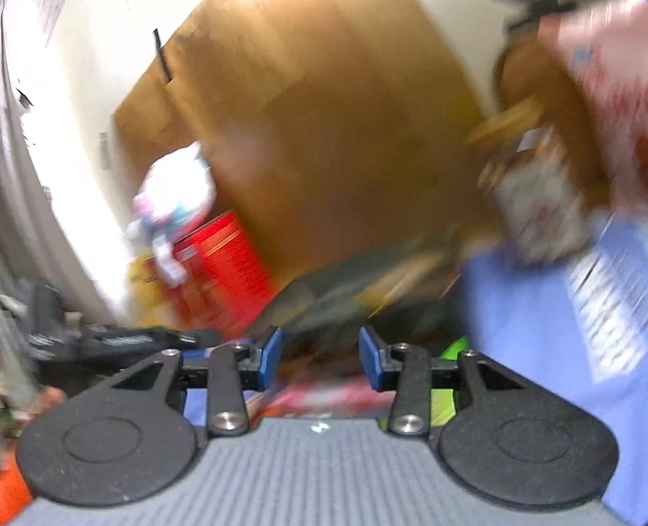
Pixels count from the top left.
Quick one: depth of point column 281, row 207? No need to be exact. 49cm
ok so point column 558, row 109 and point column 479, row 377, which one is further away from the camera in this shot Point column 558, row 109
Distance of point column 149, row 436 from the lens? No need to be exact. 5cm
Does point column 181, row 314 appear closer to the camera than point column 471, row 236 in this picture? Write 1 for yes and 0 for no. 0
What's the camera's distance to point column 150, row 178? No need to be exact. 43cm
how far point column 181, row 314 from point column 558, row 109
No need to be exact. 68cm
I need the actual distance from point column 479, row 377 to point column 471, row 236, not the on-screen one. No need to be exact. 35cm
